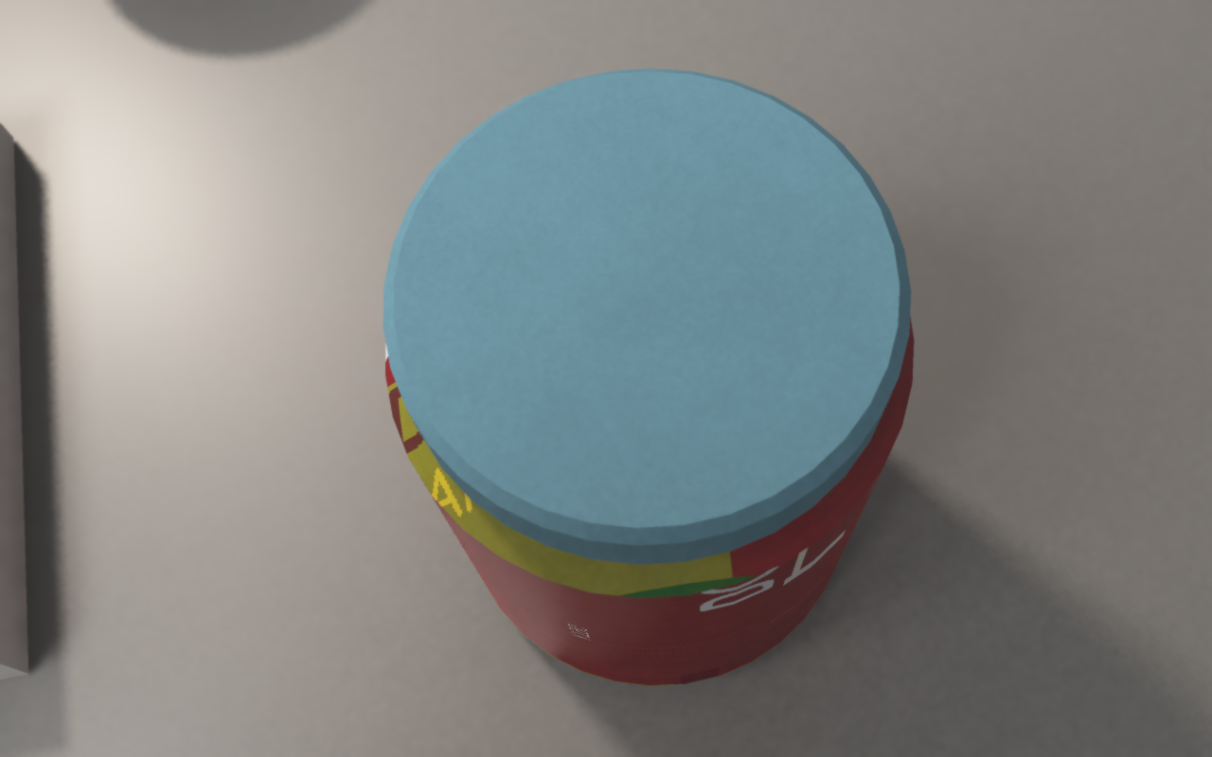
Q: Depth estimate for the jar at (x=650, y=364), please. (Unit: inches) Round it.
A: approximately 7 inches
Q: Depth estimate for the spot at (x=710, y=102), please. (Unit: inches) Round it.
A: approximately 8 inches
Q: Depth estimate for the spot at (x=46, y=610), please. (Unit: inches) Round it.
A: approximately 12 inches
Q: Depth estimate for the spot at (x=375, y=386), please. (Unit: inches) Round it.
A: approximately 12 inches
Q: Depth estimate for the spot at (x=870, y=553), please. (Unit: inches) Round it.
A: approximately 11 inches
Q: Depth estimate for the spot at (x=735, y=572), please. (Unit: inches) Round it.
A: approximately 8 inches
